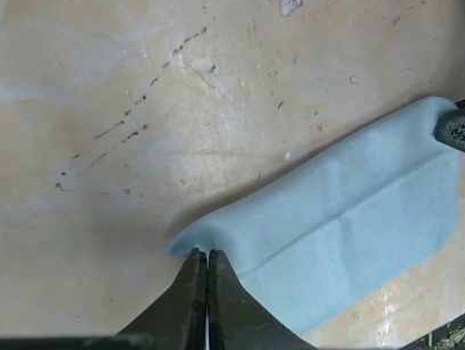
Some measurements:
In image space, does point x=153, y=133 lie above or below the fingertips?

Point x=153, y=133 appears above the fingertips in the camera image.

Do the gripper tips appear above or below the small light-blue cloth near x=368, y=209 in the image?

The gripper tips appear below the small light-blue cloth near x=368, y=209 in the image.

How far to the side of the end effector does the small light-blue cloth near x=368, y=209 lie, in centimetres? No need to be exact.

6 centimetres right to line up with the small light-blue cloth near x=368, y=209.

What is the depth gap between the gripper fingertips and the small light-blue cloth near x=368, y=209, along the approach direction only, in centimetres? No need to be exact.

The small light-blue cloth near x=368, y=209: 3 centimetres.

